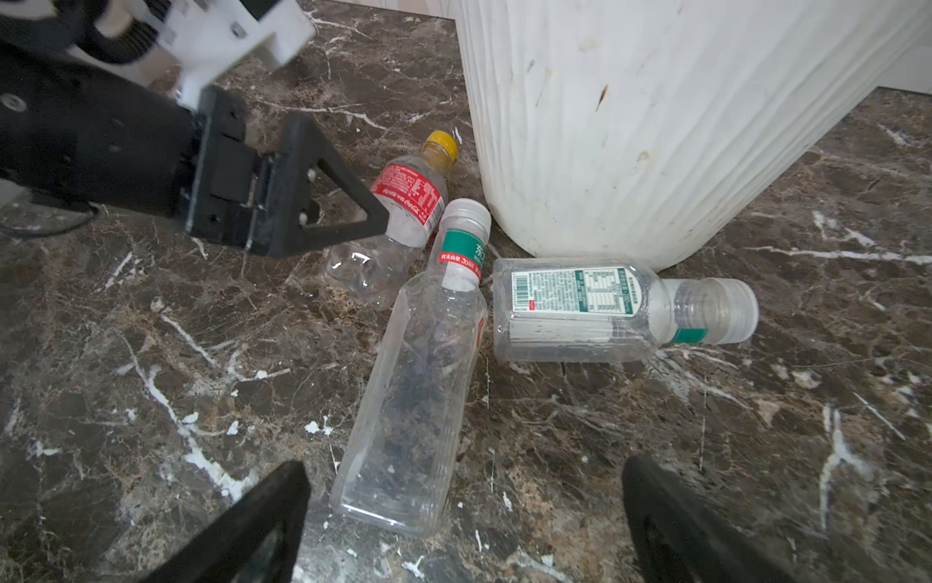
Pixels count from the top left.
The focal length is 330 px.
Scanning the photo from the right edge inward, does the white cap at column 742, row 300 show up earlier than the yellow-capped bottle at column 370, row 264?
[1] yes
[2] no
[1]
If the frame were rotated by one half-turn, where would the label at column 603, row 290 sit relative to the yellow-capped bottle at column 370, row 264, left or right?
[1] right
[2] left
[2]
